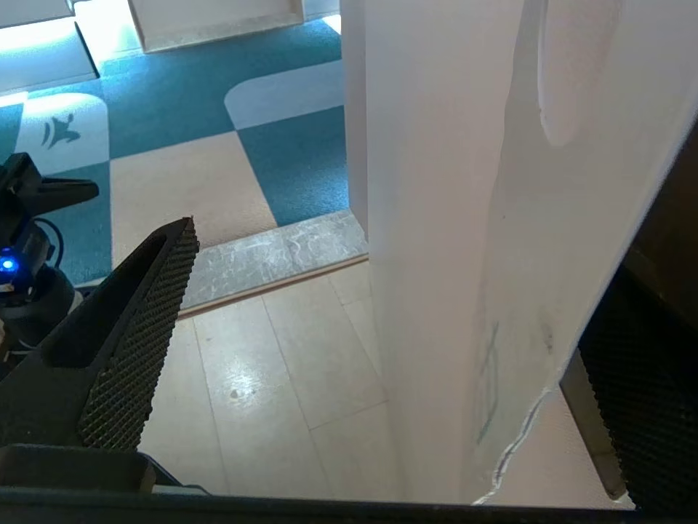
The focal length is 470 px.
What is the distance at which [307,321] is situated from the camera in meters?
1.262

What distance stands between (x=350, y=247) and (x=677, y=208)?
1.334 metres

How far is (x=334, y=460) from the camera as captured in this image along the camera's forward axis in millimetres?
999

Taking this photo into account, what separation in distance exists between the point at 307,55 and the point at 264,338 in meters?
1.839

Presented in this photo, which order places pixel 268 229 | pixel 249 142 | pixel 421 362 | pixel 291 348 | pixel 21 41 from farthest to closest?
pixel 21 41
pixel 249 142
pixel 268 229
pixel 291 348
pixel 421 362

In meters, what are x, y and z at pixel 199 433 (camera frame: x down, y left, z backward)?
(0.393, 0.345, -1.061)

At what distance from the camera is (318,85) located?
2268 mm

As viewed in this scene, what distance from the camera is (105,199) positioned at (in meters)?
1.736

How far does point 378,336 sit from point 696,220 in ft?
3.630

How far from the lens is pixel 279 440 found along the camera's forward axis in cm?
103.8

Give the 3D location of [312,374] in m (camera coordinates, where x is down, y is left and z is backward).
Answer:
(0.276, 0.093, -1.149)

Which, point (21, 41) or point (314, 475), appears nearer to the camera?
point (314, 475)

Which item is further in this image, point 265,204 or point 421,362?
point 265,204

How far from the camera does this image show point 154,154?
1.933 metres

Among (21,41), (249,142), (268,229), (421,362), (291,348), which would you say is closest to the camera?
(421,362)

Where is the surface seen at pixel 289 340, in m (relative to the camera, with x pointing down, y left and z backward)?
(0.206, 0.158, -1.223)

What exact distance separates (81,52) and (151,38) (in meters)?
0.401

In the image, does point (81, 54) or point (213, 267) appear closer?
point (213, 267)

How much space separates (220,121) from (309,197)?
0.744 metres

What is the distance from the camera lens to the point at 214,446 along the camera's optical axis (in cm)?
103.6

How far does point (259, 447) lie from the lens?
3.379ft

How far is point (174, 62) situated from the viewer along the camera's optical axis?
8.598ft

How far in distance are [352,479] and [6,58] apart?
279.3 cm
